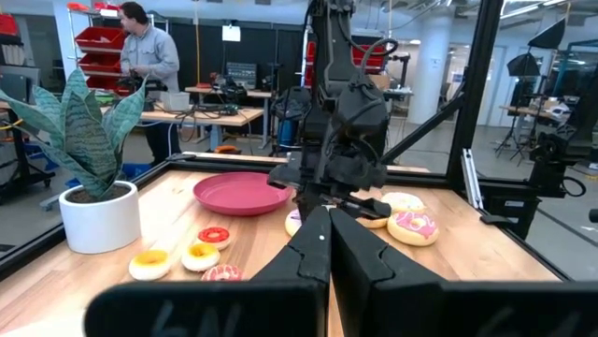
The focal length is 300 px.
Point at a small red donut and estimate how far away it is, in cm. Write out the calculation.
Location: (225, 271)
Opposite edges: (205, 272), (240, 272)
Size in the image = 240 - 205 = 35 px
Actual size: about 4.3 cm
Distance from the camera = focal length * actual size / size in the image = 300 * 4.3 / 35 = 36.9 cm
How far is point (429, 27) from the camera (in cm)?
434.0
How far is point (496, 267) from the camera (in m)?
0.444
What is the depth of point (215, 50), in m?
3.925
